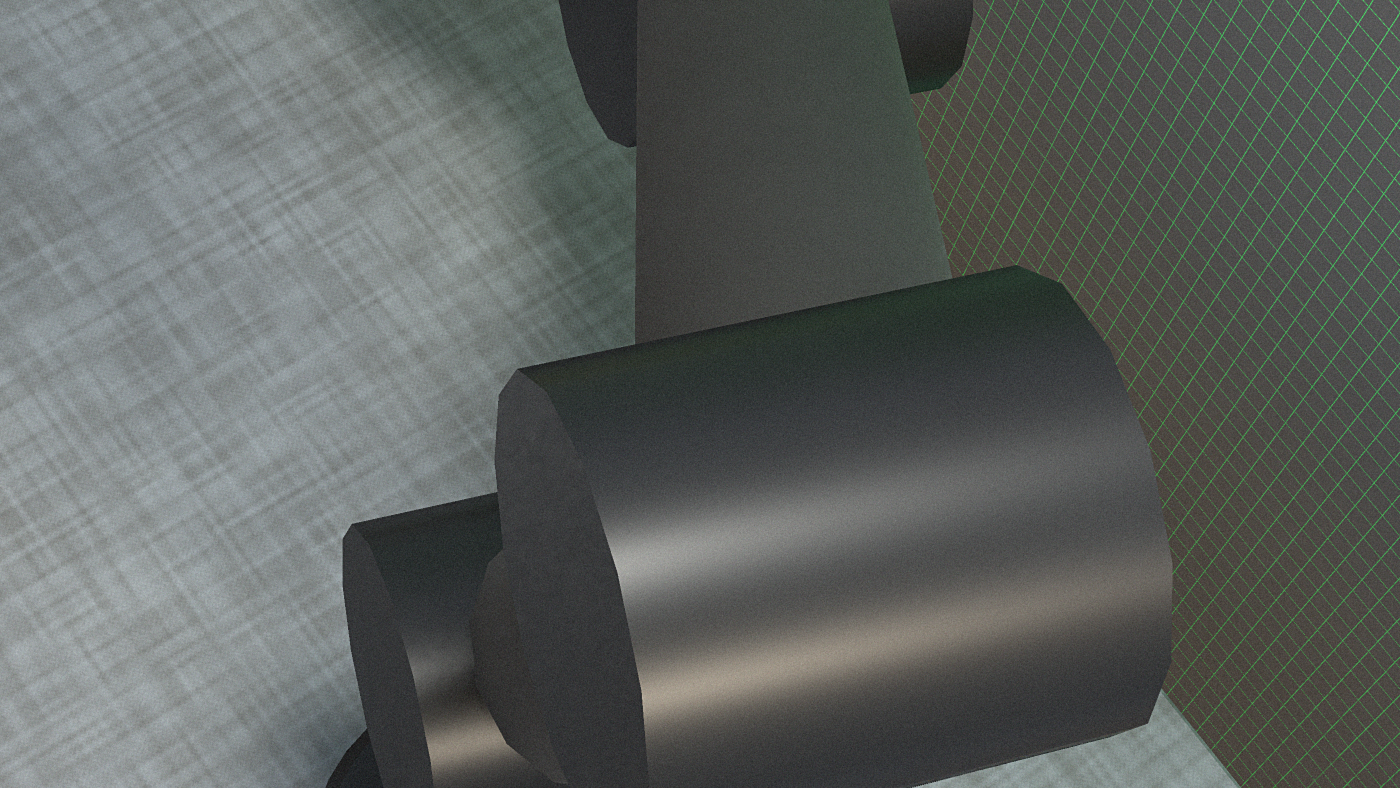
the spot at (1390, 618) depth from viewpoint	951 mm
distance the spot at (461, 769) to the spot at (729, 50)	166 mm
distance the spot at (36, 522) to the spot at (662, 698)	472 mm
